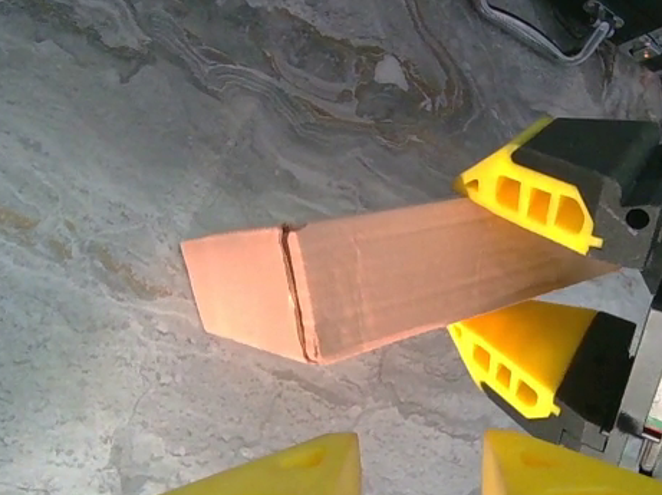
Along the approach axis only, how far from the fingertips to the box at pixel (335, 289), in millimetres? Answer in JSON.
Answer:
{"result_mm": 70}
how much do we shift the wrist sideways to center the fingers on the box
Answer in millimetres. Answer in JSON. Use signs: + is right.
Answer:
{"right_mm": -23}
